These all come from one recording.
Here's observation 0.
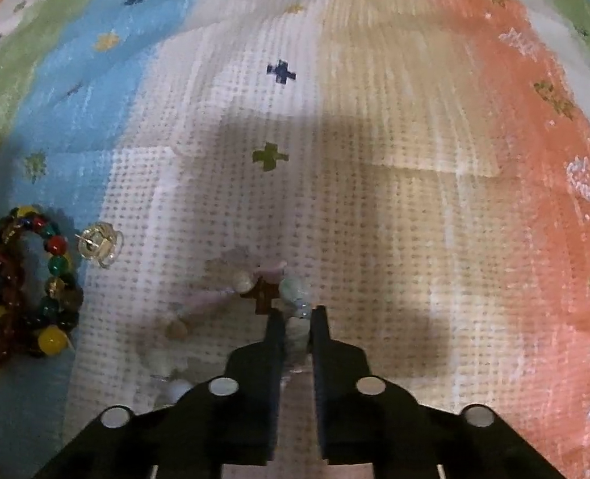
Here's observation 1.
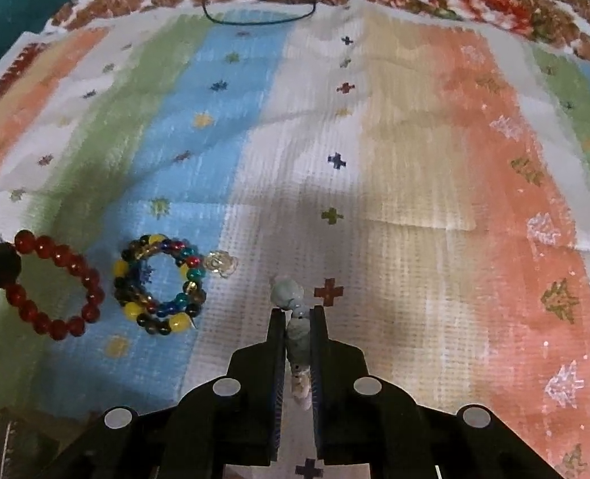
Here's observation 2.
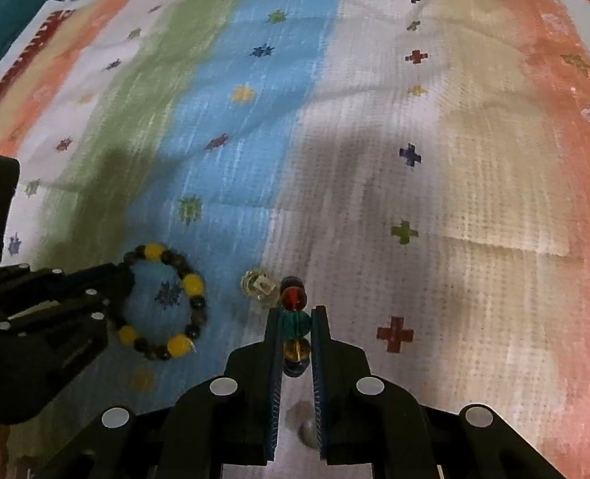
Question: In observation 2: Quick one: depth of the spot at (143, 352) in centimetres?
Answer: Estimated at 19.7cm.

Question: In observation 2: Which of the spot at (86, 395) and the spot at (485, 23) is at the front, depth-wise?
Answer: The spot at (86, 395) is in front.

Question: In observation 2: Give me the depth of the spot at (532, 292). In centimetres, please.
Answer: 17.0cm from the camera.

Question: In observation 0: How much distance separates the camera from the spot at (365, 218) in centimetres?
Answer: Estimated at 14.4cm.

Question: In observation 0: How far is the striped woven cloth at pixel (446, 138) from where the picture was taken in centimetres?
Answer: Its depth is about 16.1cm.

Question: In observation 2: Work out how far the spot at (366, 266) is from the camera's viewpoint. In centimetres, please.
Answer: 19.4cm from the camera.

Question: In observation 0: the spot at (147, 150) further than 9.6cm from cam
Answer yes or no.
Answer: yes

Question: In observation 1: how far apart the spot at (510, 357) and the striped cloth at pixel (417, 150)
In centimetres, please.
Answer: approx 19.2cm

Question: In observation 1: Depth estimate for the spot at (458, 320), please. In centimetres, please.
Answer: Roughly 21.4cm from the viewpoint.

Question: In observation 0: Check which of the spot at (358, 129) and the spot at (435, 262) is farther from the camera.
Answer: The spot at (358, 129) is the farther one.

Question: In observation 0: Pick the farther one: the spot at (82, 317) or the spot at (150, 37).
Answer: It would be the spot at (150, 37).

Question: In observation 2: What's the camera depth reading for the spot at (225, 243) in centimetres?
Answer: I'd say 21.6cm.

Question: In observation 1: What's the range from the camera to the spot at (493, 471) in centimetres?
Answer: About 4.8cm from the camera.

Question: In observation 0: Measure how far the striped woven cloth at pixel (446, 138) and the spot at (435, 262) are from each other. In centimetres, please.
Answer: It's about 6.8cm.

